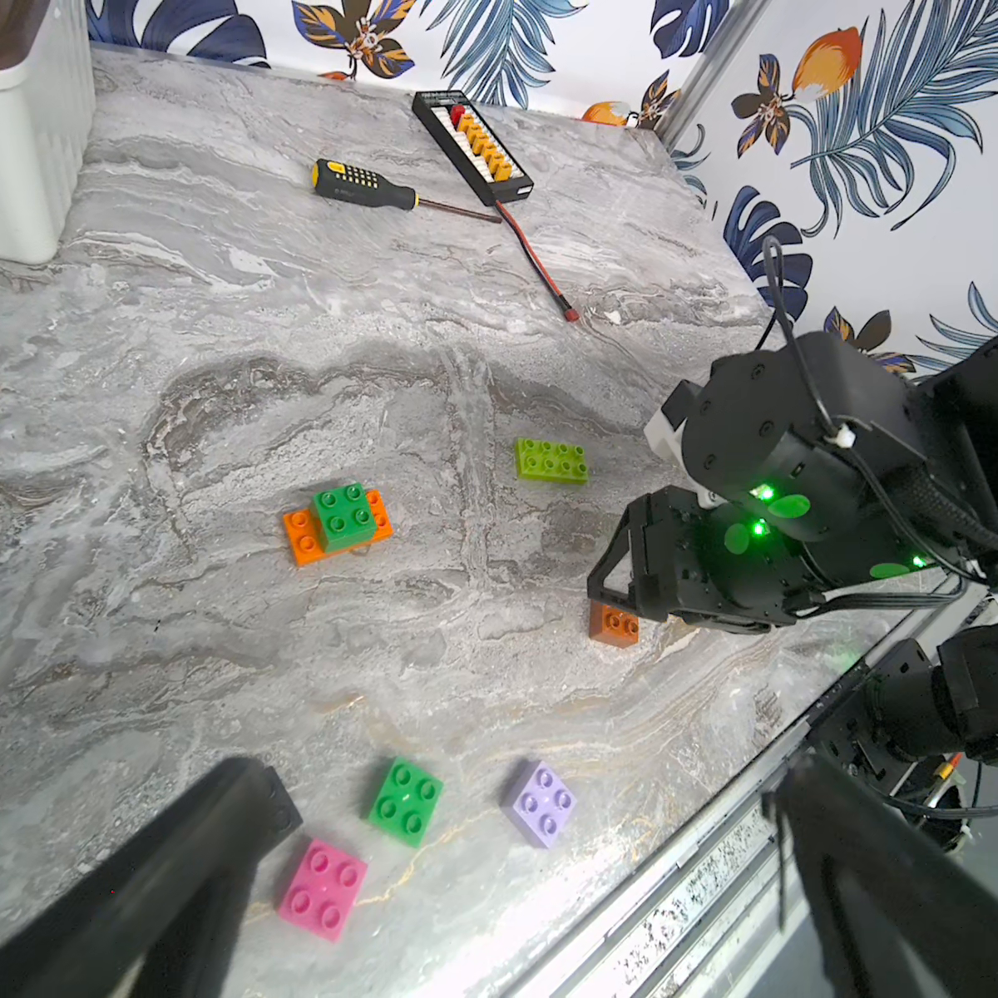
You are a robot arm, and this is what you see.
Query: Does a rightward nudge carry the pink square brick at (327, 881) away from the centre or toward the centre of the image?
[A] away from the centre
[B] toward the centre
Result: [B]
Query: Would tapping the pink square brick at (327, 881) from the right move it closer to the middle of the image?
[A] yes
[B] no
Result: [B]
